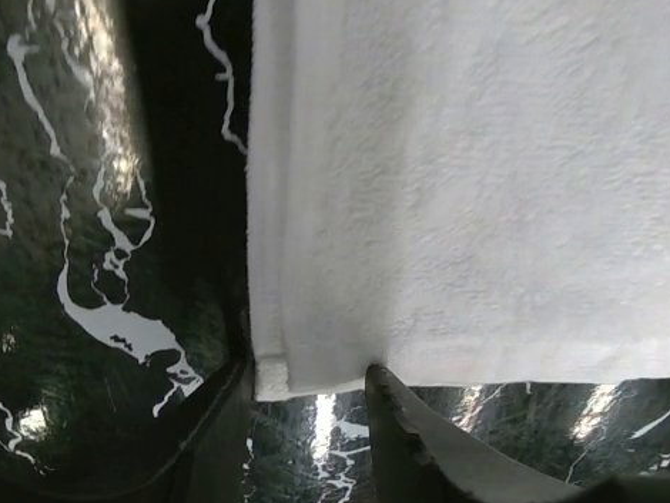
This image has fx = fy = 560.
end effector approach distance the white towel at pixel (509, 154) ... 19 mm
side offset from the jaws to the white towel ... right by 43 mm
